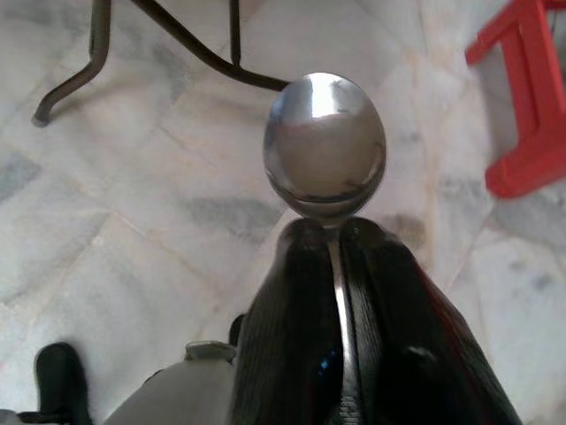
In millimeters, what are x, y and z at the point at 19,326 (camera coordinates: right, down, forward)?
(-483, 223, 644)

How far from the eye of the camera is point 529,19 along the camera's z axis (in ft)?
2.023

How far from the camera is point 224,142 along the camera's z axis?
0.730 m

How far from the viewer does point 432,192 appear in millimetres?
728

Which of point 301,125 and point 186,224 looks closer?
point 301,125

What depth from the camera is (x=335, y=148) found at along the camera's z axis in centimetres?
10.4

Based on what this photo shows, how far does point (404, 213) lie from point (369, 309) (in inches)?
27.30

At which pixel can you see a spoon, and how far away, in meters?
(325, 146), 0.105 meters

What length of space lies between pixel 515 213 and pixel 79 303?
875 mm

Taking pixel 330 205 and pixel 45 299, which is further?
pixel 45 299

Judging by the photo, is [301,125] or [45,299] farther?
[45,299]

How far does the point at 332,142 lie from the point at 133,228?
2.171 ft

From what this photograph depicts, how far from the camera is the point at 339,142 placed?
104mm

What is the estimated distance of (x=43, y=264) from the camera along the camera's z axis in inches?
26.50

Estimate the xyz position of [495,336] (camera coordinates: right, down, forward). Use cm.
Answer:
(40.8, 24.9, 66.2)

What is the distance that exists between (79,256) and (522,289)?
2.837ft

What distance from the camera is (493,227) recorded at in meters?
0.707

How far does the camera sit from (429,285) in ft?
0.211
